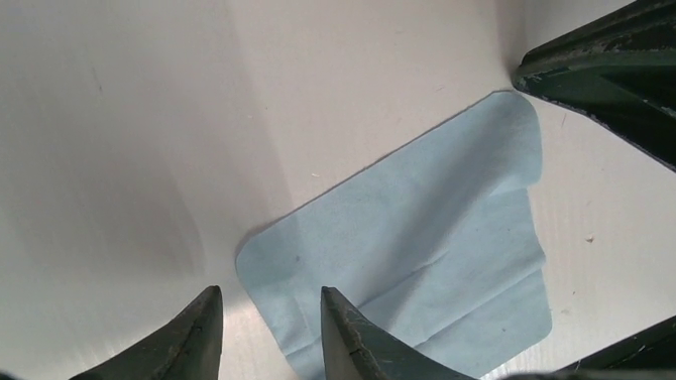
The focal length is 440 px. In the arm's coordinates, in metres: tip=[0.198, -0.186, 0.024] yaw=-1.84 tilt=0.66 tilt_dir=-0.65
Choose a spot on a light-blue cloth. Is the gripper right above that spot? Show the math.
Light-blue cloth: at (414, 237)
Spot straight below the gripper: (258, 279)
Error right in the image ≈ 0.066 m
Error up in the image ≈ 0.012 m
Image right, in the arm's axes = (cos(yaw), sin(yaw)) = (cos(-1.84), sin(-1.84)) = (-0.266, -0.964)
Image up, in the arm's axes = (-sin(yaw), cos(yaw)) = (0.964, -0.266)
Move = error right × image right + error up × image up = 0.066 × (-0.266, -0.964) + 0.012 × (0.964, -0.266) = (-0.006, -0.067) m
Target = tip + move = (0.198, -0.186) + (-0.006, -0.067) = (0.192, -0.253) m
Length of the move = √((-0.006)² + (-0.067)²) = 0.067 m
Lined up (within 0.02 m)? 0.067 ≥ 0.02, so no
